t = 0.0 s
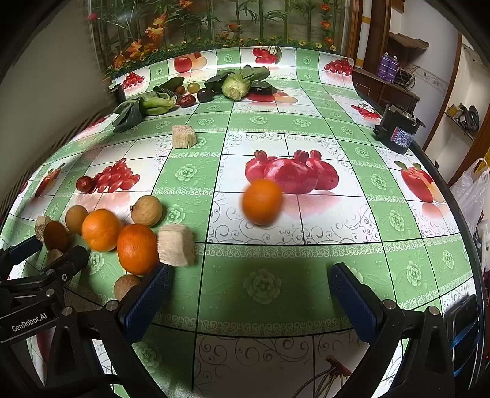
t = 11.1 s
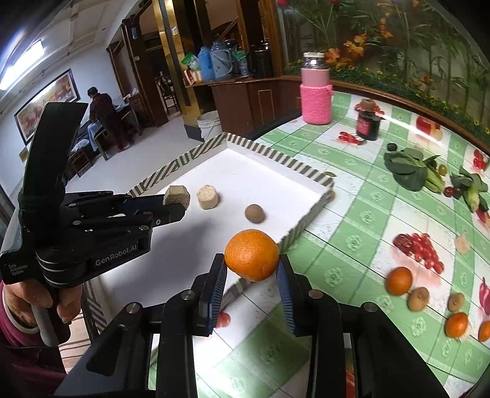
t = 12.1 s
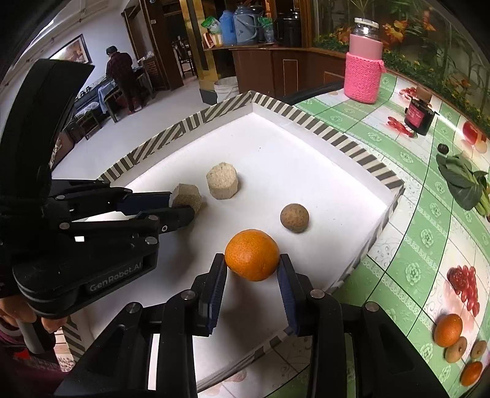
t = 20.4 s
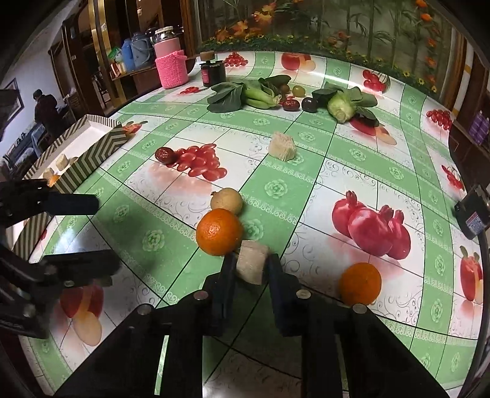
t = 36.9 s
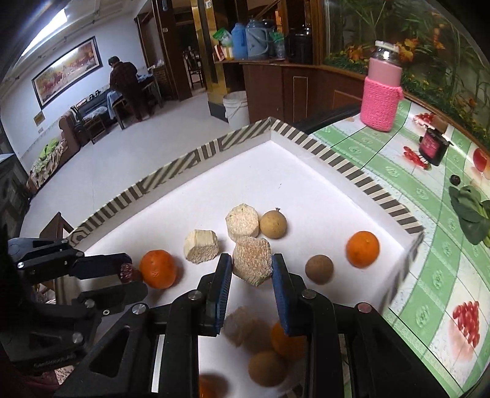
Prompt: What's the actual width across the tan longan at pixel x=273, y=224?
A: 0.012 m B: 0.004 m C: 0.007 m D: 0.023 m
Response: D: 0.023 m

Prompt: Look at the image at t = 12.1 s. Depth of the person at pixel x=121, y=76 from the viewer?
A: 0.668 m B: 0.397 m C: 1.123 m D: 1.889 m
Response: D: 1.889 m

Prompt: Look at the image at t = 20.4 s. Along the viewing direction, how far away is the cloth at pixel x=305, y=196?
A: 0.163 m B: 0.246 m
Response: A: 0.163 m

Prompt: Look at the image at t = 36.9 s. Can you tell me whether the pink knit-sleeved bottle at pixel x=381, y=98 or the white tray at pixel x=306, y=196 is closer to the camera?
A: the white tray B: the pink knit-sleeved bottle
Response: A: the white tray

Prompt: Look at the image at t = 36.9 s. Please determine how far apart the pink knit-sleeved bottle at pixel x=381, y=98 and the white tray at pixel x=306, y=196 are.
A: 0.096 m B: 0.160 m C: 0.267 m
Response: C: 0.267 m

